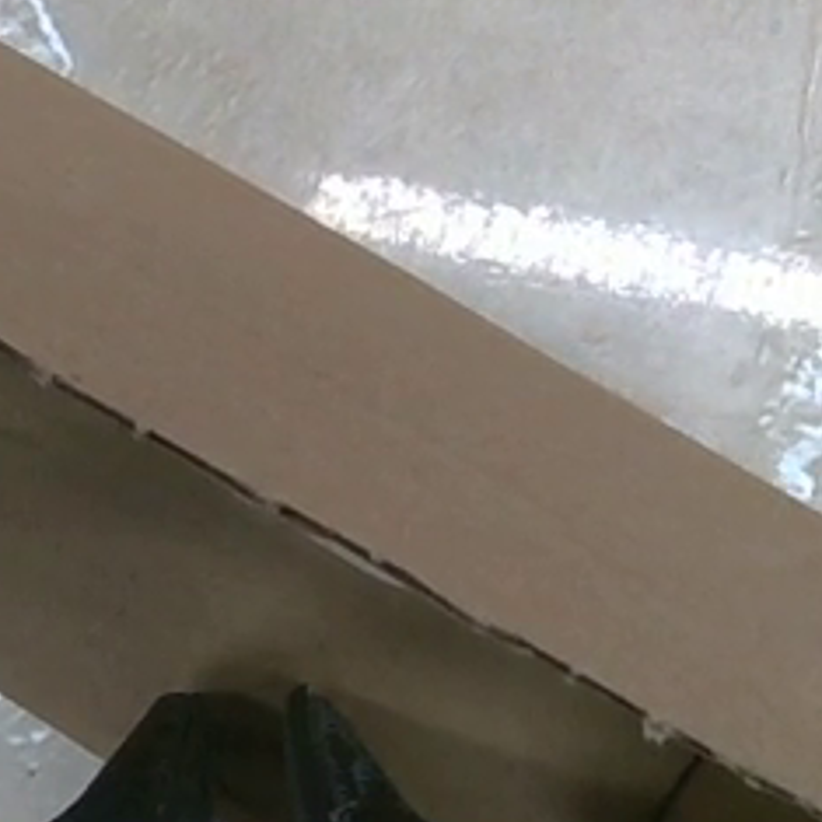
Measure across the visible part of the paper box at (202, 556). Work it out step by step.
Physical size ≈ 6.3 cm
Endpoints: (91, 750), (375, 256)
Size in pixels = √((375 − 91)² + (750 − 256)²) = 570 px
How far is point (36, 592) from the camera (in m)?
0.154
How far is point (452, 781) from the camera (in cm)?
15.2
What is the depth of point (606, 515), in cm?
12.2
